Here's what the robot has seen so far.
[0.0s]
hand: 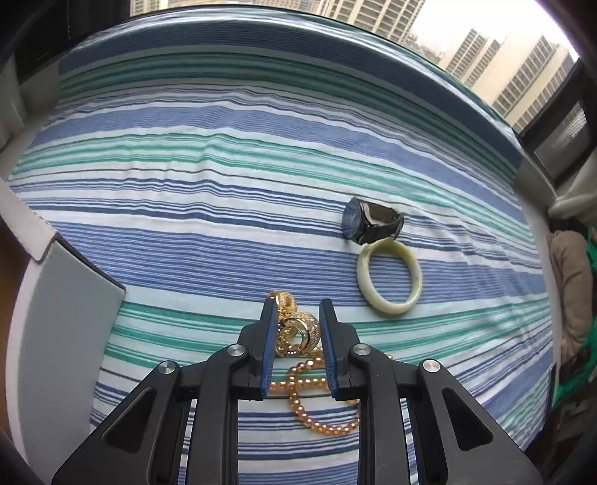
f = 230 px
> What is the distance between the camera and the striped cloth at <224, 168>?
8.7 inches
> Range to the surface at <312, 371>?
6.2 inches
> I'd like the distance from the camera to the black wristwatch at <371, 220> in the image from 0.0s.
7.1 inches
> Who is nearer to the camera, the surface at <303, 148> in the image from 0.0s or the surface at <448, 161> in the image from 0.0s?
the surface at <303, 148> in the image from 0.0s
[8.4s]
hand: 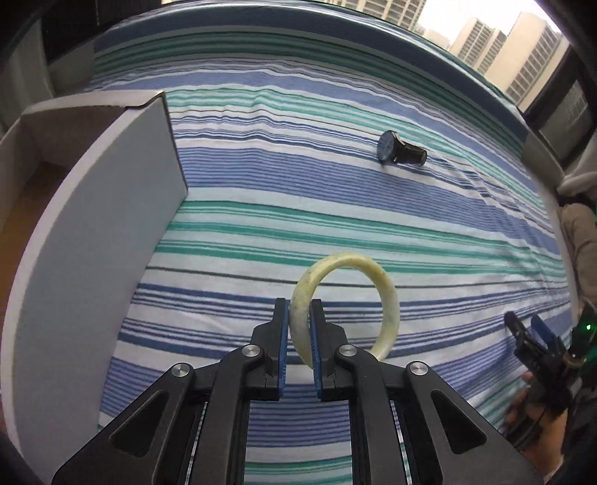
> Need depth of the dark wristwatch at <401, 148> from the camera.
8.8 inches
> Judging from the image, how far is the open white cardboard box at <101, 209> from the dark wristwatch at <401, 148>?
10.9 inches
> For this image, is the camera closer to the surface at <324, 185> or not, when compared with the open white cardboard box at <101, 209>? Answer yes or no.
no
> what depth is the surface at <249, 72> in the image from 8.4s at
11.7 inches
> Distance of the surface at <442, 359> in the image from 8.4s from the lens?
6.2 inches
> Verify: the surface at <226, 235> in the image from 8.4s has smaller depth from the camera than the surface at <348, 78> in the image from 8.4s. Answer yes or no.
yes
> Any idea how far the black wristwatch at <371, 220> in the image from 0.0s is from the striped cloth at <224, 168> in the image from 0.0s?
6.0 inches
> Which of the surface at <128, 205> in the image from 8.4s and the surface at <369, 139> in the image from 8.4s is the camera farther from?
the surface at <369, 139> in the image from 8.4s
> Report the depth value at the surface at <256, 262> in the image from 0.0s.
7.4 inches
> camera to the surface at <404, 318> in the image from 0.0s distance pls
7.8 inches
